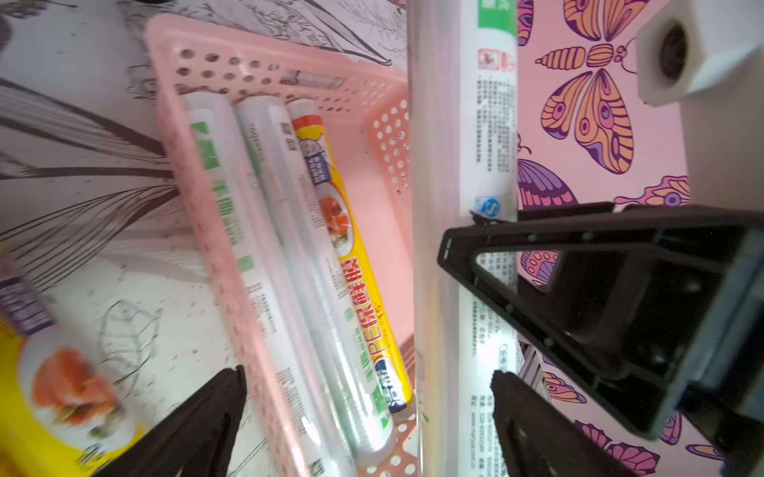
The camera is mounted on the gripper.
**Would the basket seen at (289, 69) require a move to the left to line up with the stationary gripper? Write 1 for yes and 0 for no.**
0

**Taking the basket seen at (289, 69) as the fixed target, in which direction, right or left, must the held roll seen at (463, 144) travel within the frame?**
left

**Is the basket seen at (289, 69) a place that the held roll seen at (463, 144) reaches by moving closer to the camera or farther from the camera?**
farther

